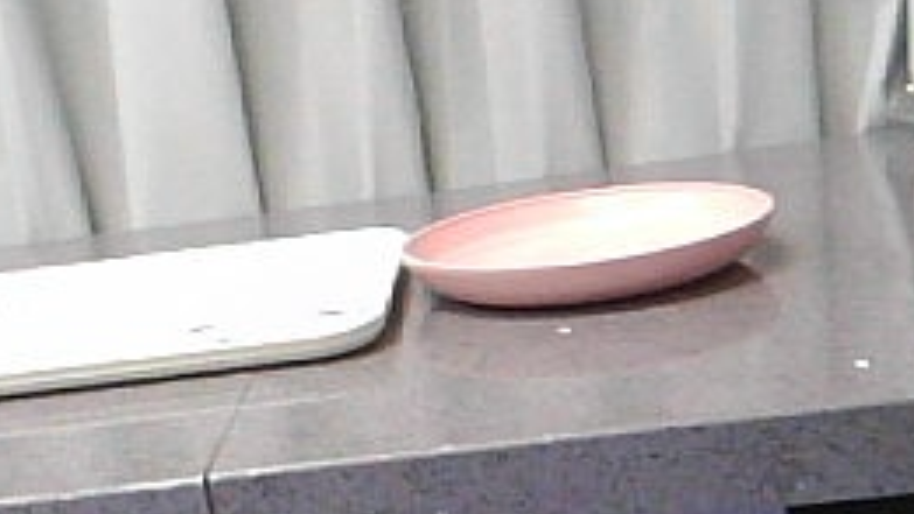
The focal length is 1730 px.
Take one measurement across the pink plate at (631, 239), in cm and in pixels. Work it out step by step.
Real span ≈ 18.3 cm
Opposite edges: (408, 268), (770, 222)
Apparent span = √((770 - 408)² + (268 - 222)²) = 365 px
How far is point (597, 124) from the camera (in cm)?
127.9
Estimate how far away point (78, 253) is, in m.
1.248
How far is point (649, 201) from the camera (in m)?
0.998
